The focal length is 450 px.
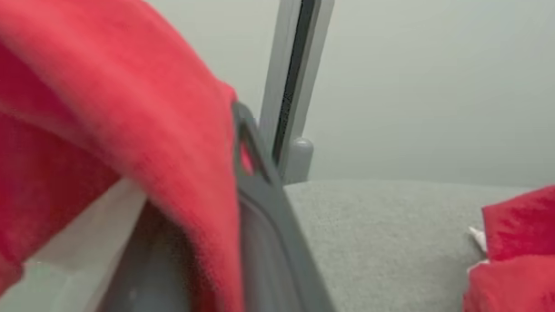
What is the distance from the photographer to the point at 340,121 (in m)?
0.727

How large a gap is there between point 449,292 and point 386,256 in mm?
46

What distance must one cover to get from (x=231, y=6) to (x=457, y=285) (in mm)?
413

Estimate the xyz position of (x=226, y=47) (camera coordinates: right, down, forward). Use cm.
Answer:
(-7.1, -15.0, 60.0)

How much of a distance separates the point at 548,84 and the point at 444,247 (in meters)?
0.555

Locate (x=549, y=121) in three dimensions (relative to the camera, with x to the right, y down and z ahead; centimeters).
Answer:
(46.8, -6.2, 82.2)

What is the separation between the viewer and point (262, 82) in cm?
65.0

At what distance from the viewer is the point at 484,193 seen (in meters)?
0.438

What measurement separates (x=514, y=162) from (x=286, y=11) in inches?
21.02

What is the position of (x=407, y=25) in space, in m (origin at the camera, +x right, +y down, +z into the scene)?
(0.186, -0.189, 0.649)

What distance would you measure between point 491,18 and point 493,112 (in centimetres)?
17.6

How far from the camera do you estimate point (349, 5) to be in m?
0.610

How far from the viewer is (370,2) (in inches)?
24.15

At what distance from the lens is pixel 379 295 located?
313 millimetres

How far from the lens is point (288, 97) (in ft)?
2.231

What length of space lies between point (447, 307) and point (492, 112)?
0.560 m

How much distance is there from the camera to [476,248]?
0.362 meters

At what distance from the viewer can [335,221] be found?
1.223ft
